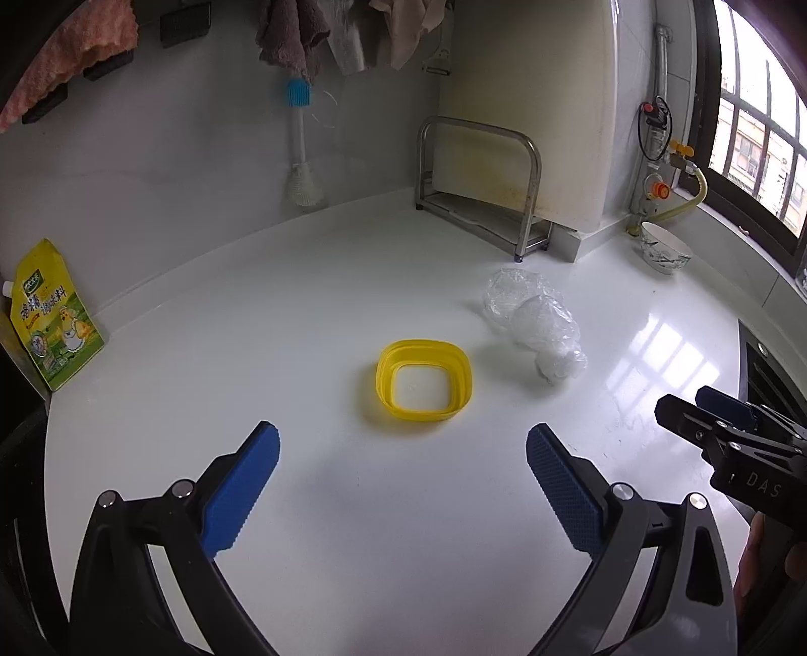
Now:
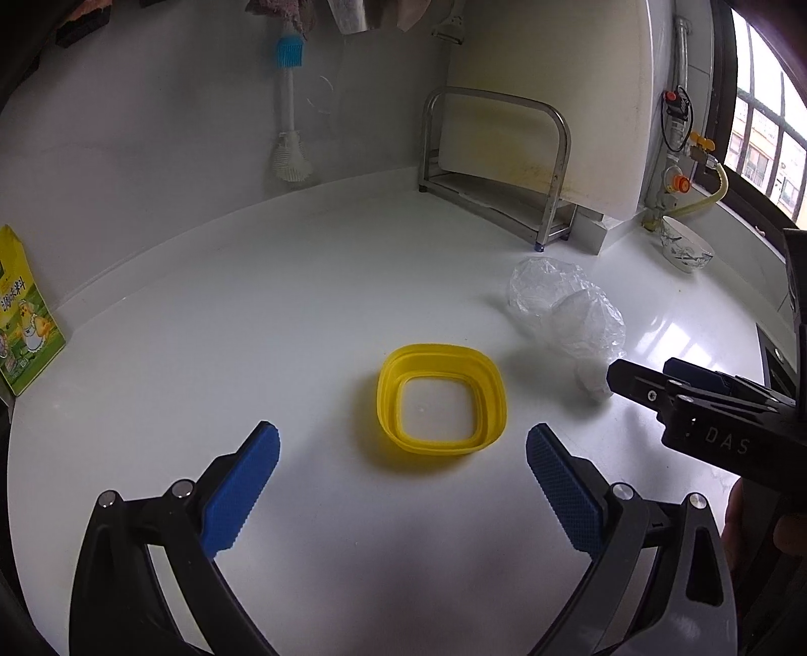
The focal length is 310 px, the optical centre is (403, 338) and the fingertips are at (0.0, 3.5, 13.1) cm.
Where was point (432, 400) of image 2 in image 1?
[418, 381]
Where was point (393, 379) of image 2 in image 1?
[388, 366]
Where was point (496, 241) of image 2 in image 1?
[482, 253]
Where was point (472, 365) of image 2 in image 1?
[449, 356]
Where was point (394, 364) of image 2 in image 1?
[389, 355]
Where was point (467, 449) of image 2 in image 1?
[444, 415]
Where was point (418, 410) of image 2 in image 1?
[408, 388]
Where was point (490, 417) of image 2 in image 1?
[461, 392]
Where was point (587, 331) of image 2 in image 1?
[540, 328]
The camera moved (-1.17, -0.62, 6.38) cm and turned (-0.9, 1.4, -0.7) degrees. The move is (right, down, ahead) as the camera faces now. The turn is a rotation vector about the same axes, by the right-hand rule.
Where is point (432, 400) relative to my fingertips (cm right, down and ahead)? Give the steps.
Same point in image 1: (418, 381)
Lens distortion: small
Without the rotation = (418, 381) rotated by (0.9, -1.4, 0.7) degrees = (410, 376)
Disparity in y = 376 - 400 = -24 px
Pixels from centre = 376 - 338 = 38 px
Depth = (focal length * move down - pixels from centre * move ahead) / disparity = (310 * (-0.62) - 38 * 6.38) / (-24) = (-192.2 - 242.44) / (-24) = -434.64 / (-24) = 18.1 cm
Right of the camera = (x - centre x) * depth / focal length = (432 - 403) * 18.1 / 310 = 1.7 cm
Down from the camera = (y - centre y) * depth / focal length = (400 - 338) * 18.1 / 310 = 3.6 cm
Offset = (right, down, depth) - fingertips = (1.7, 3.6, 18.1) - (0.0, 3.5, 13.1) = (1.7, 0.1, 5.0) cm
Between the fingers? no
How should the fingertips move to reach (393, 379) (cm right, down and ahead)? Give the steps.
Same point in image 1: (388, 366)
Lens distortion: small
Without the rotation = (388, 366) rotated by (0.9, -1.4, 0.7) degrees = (380, 361)
Disparity in y = 361 - 379 = -18 px
Pixels from centre = 361 - 338 = 23 px
Depth = (focal length * move down - pixels from centre * move ahead) / disparity = (310 * (-0.62) - 23 * 6.38) / (-18) = (-192.2 - 146.74) / (-18) = -338.94 / (-18) = 18.8 cm
Right of the camera = (x - centre x) * depth / focal length = (393 - 403) * 18.8 / 310 = -0.6 cm
Down from the camera = (y - centre y) * depth / focal length = (379 - 338) * 18.8 / 310 = 2.5 cm
Offset = (right, down, depth) - fingertips = (-0.6, 2.5, 18.8) - (0.0, 3.5, 13.1) = (-0.6, -1.0, 5.7) cm
Between the fingers? no
